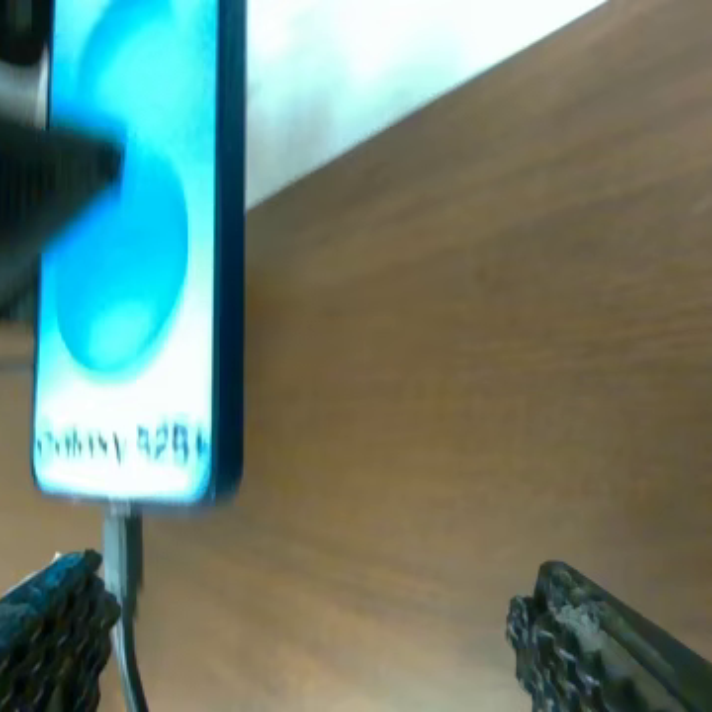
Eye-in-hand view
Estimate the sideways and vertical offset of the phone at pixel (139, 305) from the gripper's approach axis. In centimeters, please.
4 centimetres to the left / 2 centimetres up
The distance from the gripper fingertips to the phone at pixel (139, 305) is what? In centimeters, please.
8 centimetres
